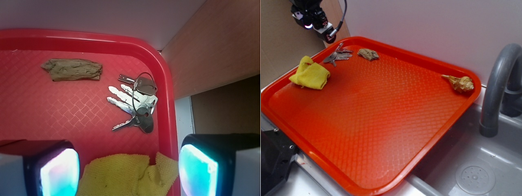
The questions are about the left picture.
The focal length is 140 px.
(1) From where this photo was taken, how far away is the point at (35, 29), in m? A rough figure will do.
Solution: About 0.14 metres.
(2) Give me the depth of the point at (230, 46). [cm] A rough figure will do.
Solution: Depth: 10 centimetres.
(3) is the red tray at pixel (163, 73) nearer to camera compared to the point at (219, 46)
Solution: Nope.
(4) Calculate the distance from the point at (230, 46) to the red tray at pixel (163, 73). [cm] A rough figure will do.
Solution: 8 centimetres
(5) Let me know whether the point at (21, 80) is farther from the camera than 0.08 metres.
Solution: Yep.
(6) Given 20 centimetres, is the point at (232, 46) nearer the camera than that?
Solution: Yep.
